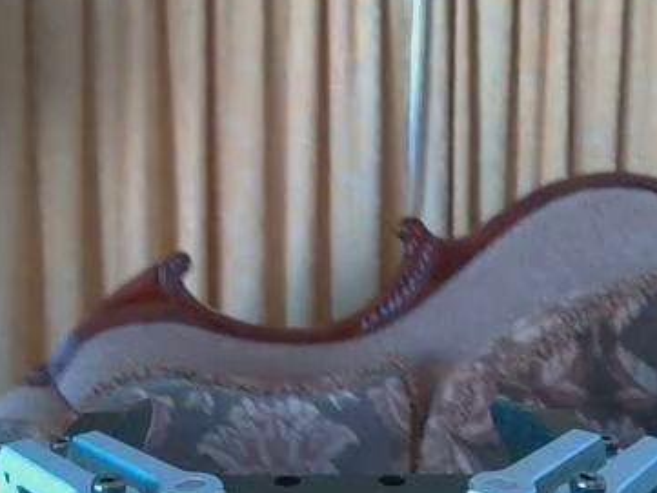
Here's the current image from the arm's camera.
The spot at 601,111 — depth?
~241.0 cm
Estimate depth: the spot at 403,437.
~151.5 cm
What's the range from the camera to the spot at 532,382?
~151.2 cm
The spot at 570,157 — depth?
~240.8 cm
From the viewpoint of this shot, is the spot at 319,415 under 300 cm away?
yes
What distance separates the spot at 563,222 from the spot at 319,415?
~77.5 cm
